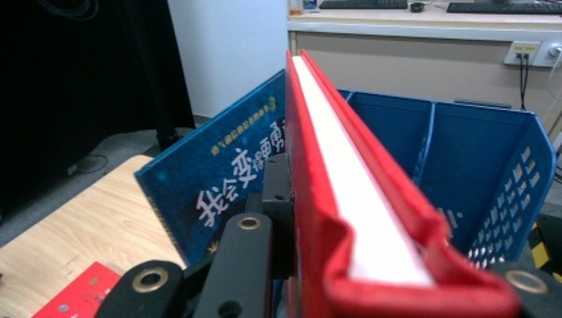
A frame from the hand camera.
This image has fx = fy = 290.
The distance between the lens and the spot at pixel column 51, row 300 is 0.43 m.
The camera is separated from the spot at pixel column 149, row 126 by 1.83 m.
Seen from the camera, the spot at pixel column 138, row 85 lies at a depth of 1.69 m.
